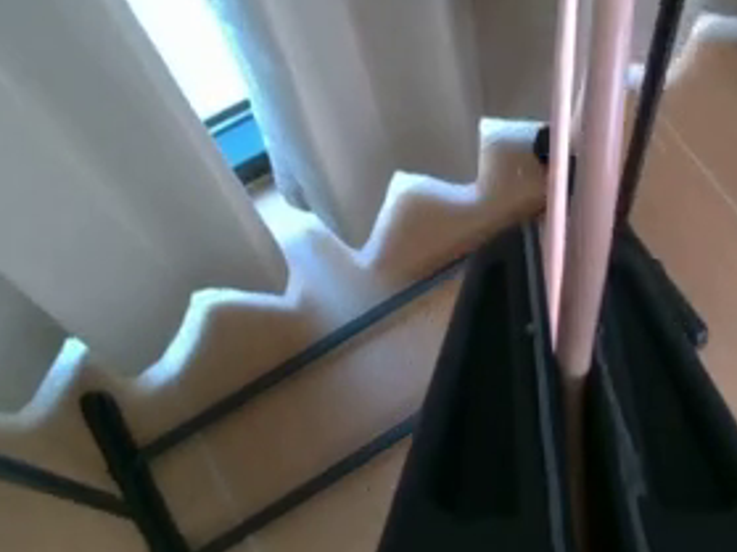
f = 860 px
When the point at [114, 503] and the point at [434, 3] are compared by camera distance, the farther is the point at [114, 503].
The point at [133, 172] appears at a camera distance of 102.1 centimeters.
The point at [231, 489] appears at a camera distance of 119.0 centimeters.
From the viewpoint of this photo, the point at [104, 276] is 111.6 centimeters away.
